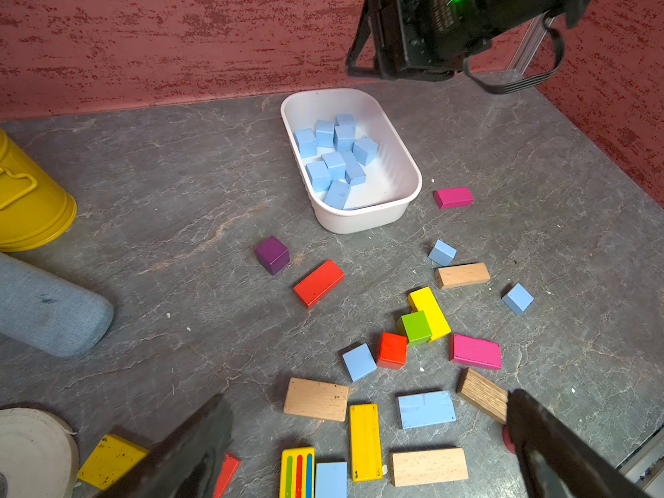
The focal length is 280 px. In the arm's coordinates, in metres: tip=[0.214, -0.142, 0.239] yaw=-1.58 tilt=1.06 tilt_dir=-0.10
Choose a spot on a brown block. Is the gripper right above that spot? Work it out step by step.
Brown block: at (318, 400)
Spot straight below the gripper: (333, 430)
Error right in the image ≈ -0.017 m
Error up in the image ≈ 0.023 m
Image right, in the arm's axes = (cos(yaw), sin(yaw)) = (cos(-1.58), sin(-1.58)) = (-0.009, -1.000)
Image up, in the arm's axes = (-sin(yaw), cos(yaw)) = (1.000, -0.009)
Move = error right × image right + error up × image up = -0.017 × (-0.009, -1.000) + 0.023 × (1.000, -0.009) = (0.023, 0.017) m
New position = tip + move = (0.214, -0.142) + (0.023, 0.017) = (0.237, -0.125) m
Length of the move = √(0.023² + 0.017²) = 0.029 m
Lined up (within 0.02 m)? 0.029 ≥ 0.02, so no
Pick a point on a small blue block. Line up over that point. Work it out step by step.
Small blue block: at (426, 408)
Spot straight below the gripper: (333, 430)
Error right in the image ≈ 0.098 m
Error up in the image ≈ 0.018 m
Image right, in the arm's axes = (cos(yaw), sin(yaw)) = (cos(-1.58), sin(-1.58)) = (-0.009, -1.000)
Image up, in the arm's axes = (-sin(yaw), cos(yaw)) = (1.000, -0.009)
Move = error right × image right + error up × image up = 0.098 × (-0.009, -1.000) + 0.018 × (1.000, -0.009) = (0.017, -0.098) m
New position = tip + move = (0.214, -0.142) + (0.017, -0.098) = (0.231, -0.240) m
Length of the move = √(0.017² + (-0.098)²) = 0.099 m
Lined up before the move (within 0.02 m)? 0.099 ≥ 0.02, so no
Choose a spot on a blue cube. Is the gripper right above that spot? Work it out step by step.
Blue cube: at (518, 298)
Spot straight below the gripper: (333, 430)
Error right in the image ≈ 0.244 m
Error up in the image ≈ 0.146 m
Image right, in the arm's axes = (cos(yaw), sin(yaw)) = (cos(-1.58), sin(-1.58)) = (-0.009, -1.000)
Image up, in the arm's axes = (-sin(yaw), cos(yaw)) = (1.000, -0.009)
Move = error right × image right + error up × image up = 0.244 × (-0.009, -1.000) + 0.146 × (1.000, -0.009) = (0.144, -0.245) m
New position = tip + move = (0.214, -0.142) + (0.144, -0.245) = (0.358, -0.387) m
Length of the move = √(0.144² + (-0.245)²) = 0.284 m
Lined up (within 0.02 m)? 0.284 ≥ 0.02, so no
